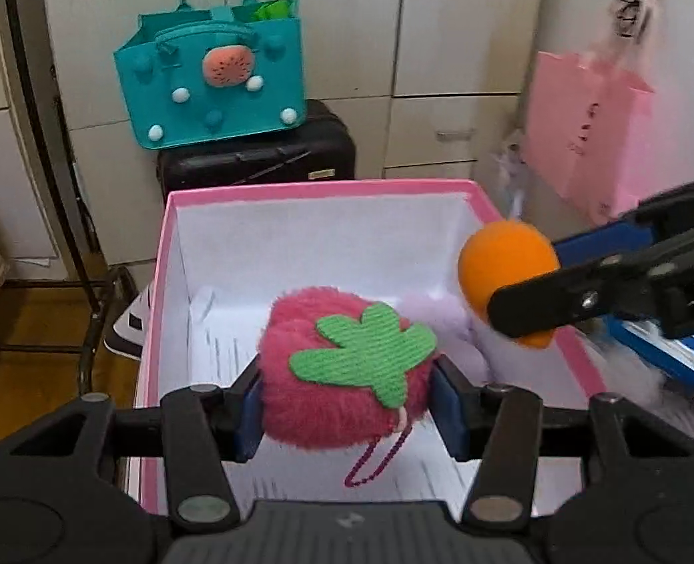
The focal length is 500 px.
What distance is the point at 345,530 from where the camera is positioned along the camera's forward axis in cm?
5.7

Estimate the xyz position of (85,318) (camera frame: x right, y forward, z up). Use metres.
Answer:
(-0.670, 1.151, -0.102)

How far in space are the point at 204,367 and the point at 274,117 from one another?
0.587m

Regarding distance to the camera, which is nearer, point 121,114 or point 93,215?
point 121,114

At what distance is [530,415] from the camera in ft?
0.309

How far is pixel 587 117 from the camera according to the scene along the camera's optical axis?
31.61 inches

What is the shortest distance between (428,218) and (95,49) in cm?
80.2

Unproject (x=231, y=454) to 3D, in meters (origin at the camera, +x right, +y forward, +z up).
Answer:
(-0.027, 0.110, -0.041)

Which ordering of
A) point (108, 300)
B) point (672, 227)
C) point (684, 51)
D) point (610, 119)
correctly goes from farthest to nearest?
point (108, 300) > point (610, 119) > point (684, 51) > point (672, 227)

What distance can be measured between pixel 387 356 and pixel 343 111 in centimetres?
97.8

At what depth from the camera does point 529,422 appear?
0.091m

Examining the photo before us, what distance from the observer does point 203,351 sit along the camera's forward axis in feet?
1.101

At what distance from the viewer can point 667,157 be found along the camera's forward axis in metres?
0.698

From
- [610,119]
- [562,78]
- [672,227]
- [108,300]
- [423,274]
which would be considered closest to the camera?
[672,227]

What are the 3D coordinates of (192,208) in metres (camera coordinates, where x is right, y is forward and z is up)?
(-0.097, 0.302, 0.046)

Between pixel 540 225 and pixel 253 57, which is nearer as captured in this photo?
pixel 253 57

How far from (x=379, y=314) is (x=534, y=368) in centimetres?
15.5

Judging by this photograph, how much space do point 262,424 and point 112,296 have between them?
1.077 m

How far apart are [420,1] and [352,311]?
0.958 m

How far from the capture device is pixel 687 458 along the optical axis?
65 millimetres

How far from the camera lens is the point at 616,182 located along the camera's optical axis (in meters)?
0.737

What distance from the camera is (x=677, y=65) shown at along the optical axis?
63.0cm

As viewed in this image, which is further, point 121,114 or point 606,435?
point 121,114
